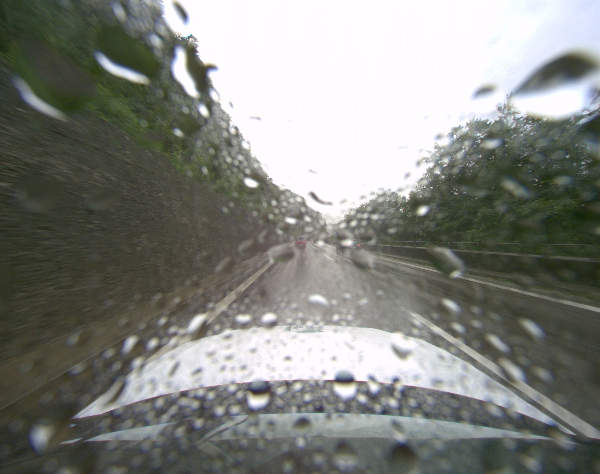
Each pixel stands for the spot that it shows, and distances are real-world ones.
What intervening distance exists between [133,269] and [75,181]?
187 cm

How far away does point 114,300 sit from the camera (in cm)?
414

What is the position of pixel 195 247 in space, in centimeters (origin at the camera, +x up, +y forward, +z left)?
(-36, 807, 356)

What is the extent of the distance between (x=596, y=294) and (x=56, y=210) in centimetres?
1112

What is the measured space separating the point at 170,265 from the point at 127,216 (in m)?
1.63

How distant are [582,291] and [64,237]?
36.1 ft

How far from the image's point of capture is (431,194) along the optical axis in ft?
125

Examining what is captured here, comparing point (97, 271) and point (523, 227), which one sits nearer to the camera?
point (97, 271)

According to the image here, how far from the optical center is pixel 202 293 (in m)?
6.10

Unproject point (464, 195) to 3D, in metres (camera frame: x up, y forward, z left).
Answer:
(6.63, 38.11, -26.61)

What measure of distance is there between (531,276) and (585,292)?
223 centimetres

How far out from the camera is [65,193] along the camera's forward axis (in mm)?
3893

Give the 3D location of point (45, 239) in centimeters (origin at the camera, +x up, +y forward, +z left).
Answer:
(-3, 335, 359)

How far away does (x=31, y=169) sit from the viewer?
348 cm

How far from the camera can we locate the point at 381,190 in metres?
64.5

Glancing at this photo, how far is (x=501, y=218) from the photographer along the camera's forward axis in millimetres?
16058

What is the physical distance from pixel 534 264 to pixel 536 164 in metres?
24.5

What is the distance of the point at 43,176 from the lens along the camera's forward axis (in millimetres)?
3644

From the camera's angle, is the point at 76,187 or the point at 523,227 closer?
the point at 76,187

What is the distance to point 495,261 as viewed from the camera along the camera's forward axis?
942 centimetres

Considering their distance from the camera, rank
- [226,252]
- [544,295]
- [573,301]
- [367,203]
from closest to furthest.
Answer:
[573,301], [544,295], [226,252], [367,203]

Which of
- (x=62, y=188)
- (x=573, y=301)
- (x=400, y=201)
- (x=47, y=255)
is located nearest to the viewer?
(x=47, y=255)

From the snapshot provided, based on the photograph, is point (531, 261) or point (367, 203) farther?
point (367, 203)
